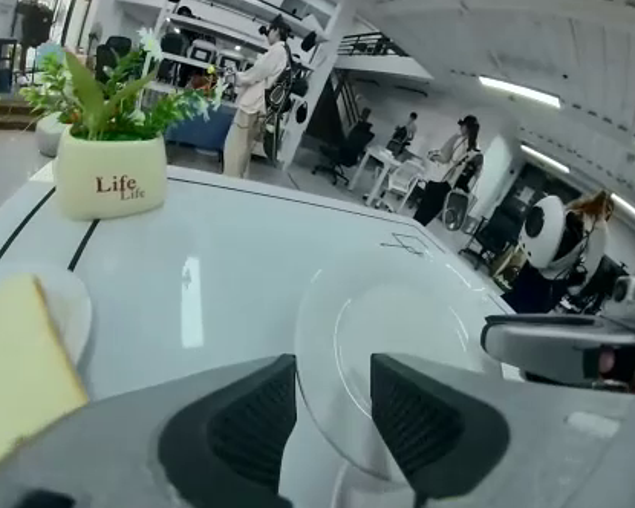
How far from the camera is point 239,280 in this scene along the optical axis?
0.21m

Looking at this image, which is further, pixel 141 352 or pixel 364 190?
pixel 364 190

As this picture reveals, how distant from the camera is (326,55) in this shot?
98.69 inches

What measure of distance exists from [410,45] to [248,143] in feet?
11.12

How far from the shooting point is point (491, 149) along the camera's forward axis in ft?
12.34

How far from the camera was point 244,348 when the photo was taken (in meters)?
0.16

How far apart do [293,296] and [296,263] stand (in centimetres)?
5.1

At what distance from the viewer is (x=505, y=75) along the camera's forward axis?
224.9 centimetres

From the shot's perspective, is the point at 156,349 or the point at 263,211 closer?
the point at 156,349

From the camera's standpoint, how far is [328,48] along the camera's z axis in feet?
8.08

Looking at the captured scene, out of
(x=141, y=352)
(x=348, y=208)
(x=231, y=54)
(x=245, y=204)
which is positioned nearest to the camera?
(x=141, y=352)

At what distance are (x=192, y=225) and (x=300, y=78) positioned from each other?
3.15 metres

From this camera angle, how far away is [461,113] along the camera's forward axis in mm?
3915

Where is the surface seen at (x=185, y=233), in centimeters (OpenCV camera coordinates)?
(-14.0, -2.1, 22.9)

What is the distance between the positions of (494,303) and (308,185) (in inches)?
111.68

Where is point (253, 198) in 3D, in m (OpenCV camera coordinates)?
(-0.102, -0.087, 0.352)

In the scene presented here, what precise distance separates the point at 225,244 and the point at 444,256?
461 mm

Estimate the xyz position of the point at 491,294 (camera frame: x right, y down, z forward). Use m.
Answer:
(0.375, 0.093, 0.419)

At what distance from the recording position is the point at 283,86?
1657mm

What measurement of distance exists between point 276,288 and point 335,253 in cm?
12.1

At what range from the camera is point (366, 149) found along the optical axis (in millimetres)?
3558

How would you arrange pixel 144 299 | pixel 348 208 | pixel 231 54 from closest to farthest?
pixel 144 299
pixel 348 208
pixel 231 54

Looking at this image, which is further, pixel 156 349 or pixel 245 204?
pixel 245 204
